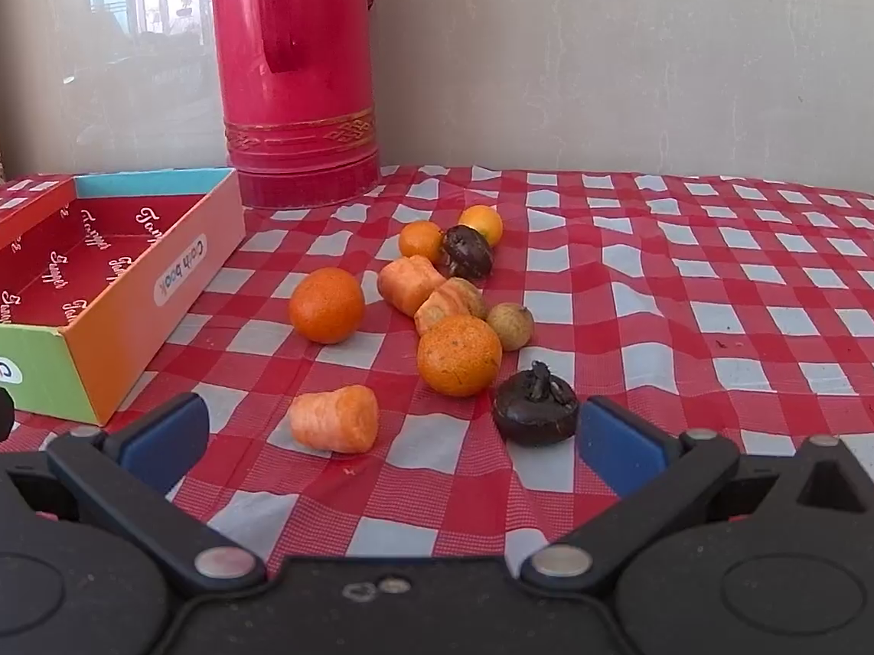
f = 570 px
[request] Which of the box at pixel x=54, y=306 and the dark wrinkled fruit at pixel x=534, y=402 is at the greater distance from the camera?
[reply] box
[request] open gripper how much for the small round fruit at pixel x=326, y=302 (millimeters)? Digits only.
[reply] 40
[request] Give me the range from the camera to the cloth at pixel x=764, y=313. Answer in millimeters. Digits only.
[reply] 305
